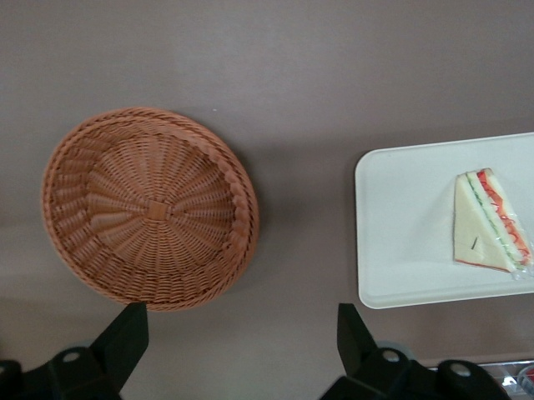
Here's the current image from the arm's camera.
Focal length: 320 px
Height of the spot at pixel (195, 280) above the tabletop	27mm
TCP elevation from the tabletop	326mm
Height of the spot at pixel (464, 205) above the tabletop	22mm
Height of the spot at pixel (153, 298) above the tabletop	44mm
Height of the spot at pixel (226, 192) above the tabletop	15mm
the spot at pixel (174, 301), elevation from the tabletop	47mm
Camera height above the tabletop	466mm
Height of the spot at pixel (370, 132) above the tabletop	0mm
